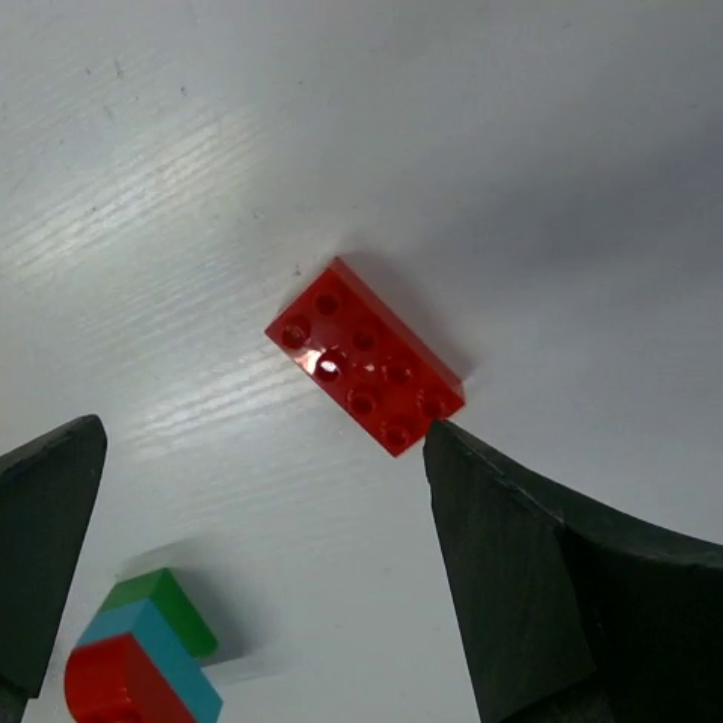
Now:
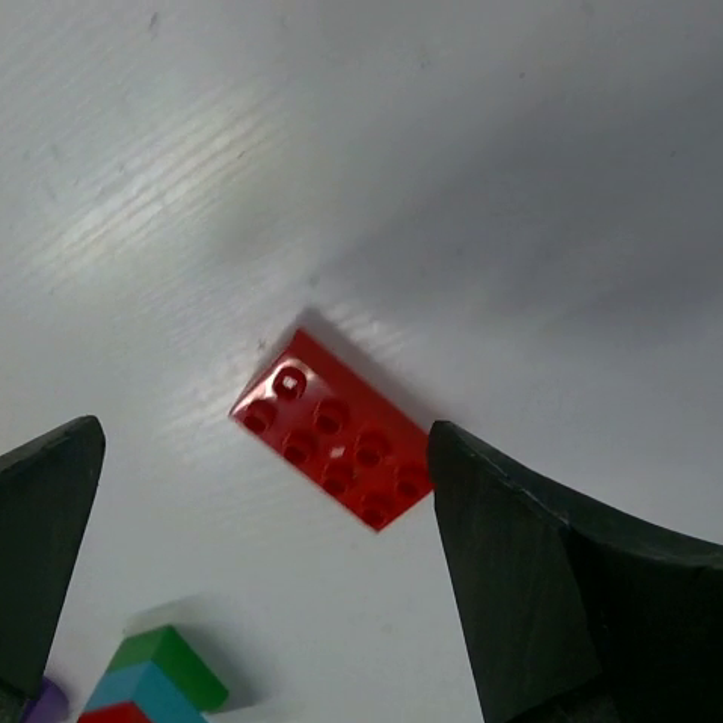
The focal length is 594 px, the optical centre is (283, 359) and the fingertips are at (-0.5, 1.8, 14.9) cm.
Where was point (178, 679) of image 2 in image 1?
[174, 622]
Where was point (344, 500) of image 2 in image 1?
[367, 423]
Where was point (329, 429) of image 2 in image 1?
[364, 346]
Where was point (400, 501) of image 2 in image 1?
[424, 422]
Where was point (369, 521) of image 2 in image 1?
[389, 445]
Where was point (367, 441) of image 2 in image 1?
[398, 360]
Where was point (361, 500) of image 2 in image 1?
[383, 423]
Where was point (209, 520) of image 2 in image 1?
[222, 454]
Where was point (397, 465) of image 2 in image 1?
[423, 387]
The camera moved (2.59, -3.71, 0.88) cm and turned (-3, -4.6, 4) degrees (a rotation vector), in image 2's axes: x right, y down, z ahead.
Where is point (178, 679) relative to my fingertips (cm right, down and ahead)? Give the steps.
In image 1: (174, 622)
Lens distortion: small
Corrected for the turn = (174, 622) rotated by (3, 4.6, -4) degrees = (241, 588)
Shift in y = 588 - 679 = -91 px
Pixels from centre = 588 - 359 = 229 px
Depth = (focal length * move down - pixels from centre * move ahead) / shift = (594 * (-3.71) - 229 * 0.88) / (-91) = (-2203.74 - 201.52) / (-91) = -2405.26 / (-91) = 26.4 cm
Right of the camera ~ -4.7 cm
Down from the camera ~ 14.4 cm
Offset = (right, down, depth) - fingertips = (-4.7, 14.4, 26.4) - (-0.5, 1.8, 14.9) = (-4.2, 12.6, 11.5) cm
Is that point where the fingertips would close? no
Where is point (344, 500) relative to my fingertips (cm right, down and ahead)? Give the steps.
In image 1: (367, 423)
Lens distortion: small
Corrected for the turn = (367, 423) rotated by (3, 4.6, -4) degrees = (419, 385)
Shift in y = 385 - 500 = -115 px
Pixels from centre = 385 - 359 = 26 px
Depth = (focal length * move down - pixels from centre * move ahead) / shift = (594 * (-3.71) - 26 * 0.88) / (-115) = (-2203.74 - 22.88) / (-115) = -2226.62 / (-115) = 19.4 cm
Right of the camera = (x - centre x) * depth / focal length = (344 - 283) * 19.4 / 594 = 2.0 cm
Down from the camera = (y - centre y) * depth / focal length = (500 - 359) * 19.4 / 594 = 4.6 cm
Offset = (right, down, depth) - fingertips = (2.0, 4.6, 19.4) - (-0.5, 1.8, 14.9) = (2.5, 2.8, 4.5) cm
Is that point where the fingertips would close? no
